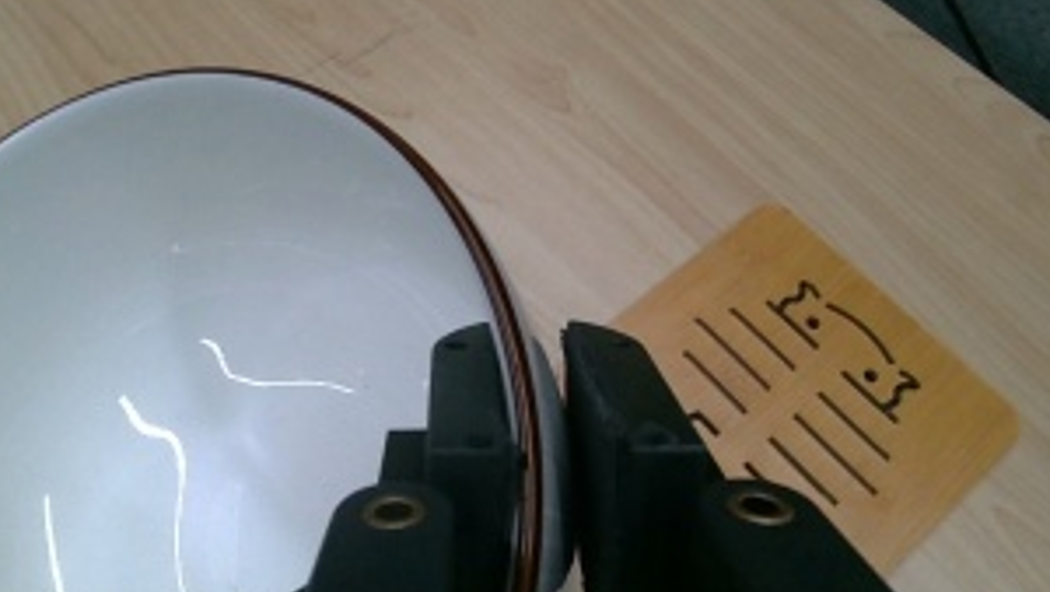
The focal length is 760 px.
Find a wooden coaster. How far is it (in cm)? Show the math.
Position in the image: (841, 411)
Edges: (680, 271), (945, 510)
Apparent size = √((945 − 680)² + (510 − 271)²) = 357 px
Actual size ≈ 13.8 cm
Depth = focal length × actual size / apparent size = 760 × 13.8 / 357 = 29.4 cm
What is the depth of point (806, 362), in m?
0.313
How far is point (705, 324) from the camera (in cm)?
32.0
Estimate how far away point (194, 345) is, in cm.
17.4
